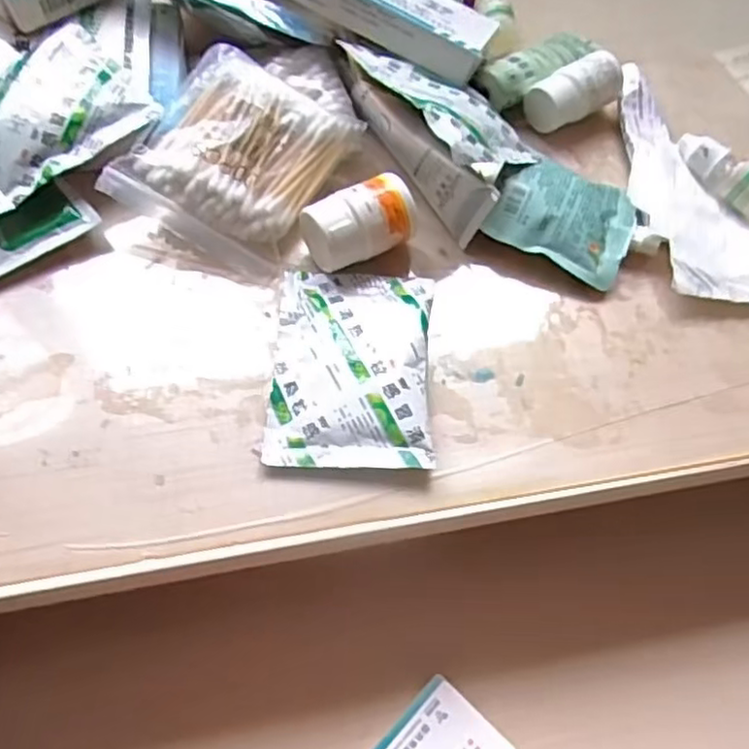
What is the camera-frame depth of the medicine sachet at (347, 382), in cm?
29.5
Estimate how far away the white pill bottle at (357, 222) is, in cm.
31.5
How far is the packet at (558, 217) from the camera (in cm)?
33.5
